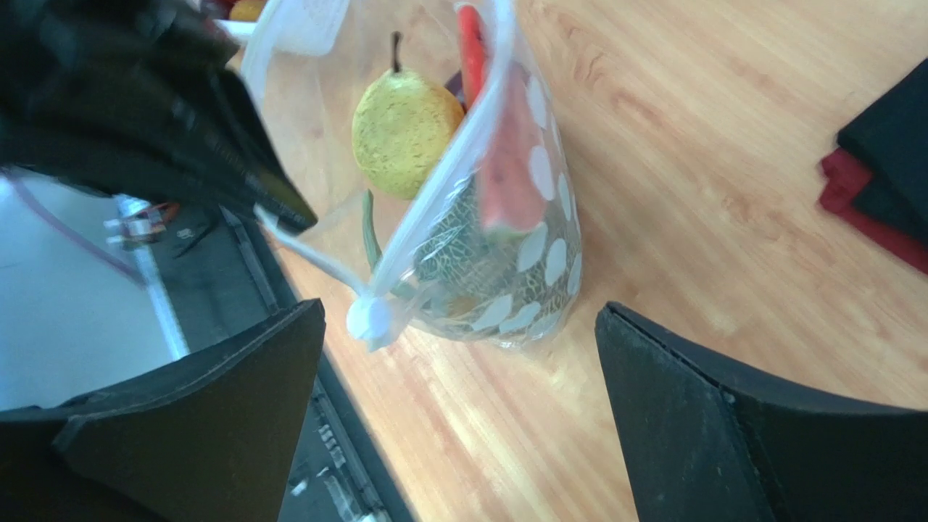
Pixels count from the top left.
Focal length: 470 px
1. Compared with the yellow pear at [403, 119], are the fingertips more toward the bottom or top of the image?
bottom
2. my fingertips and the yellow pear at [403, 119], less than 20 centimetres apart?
yes
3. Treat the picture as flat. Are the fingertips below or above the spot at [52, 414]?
above
